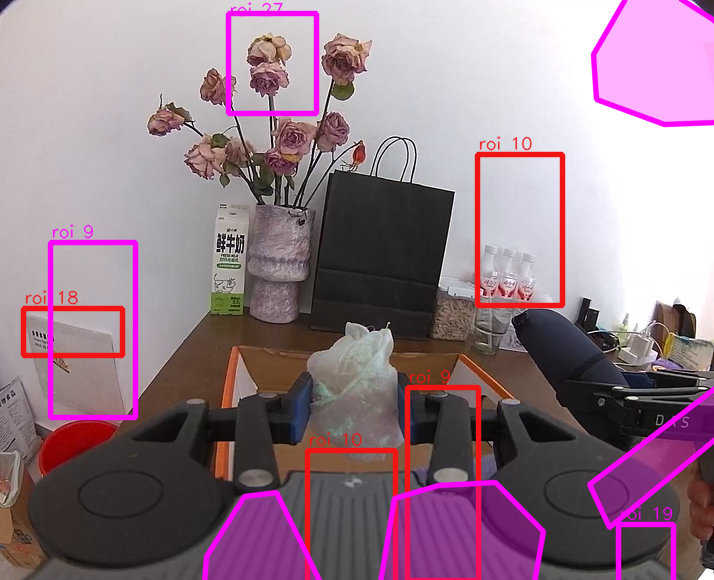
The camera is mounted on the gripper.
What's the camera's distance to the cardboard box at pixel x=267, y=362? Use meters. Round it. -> roughly 0.42 m
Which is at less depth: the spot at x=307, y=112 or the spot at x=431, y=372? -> the spot at x=431, y=372
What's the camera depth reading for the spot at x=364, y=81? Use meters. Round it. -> roughly 0.66 m
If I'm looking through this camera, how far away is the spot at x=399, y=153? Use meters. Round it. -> roughly 0.71 m
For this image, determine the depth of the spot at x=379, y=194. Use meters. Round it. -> roughly 0.65 m
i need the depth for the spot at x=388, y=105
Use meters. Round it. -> roughly 0.68 m
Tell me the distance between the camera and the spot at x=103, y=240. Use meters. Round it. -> roughly 0.70 m
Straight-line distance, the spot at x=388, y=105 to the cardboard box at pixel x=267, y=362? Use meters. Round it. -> roughly 0.63 m
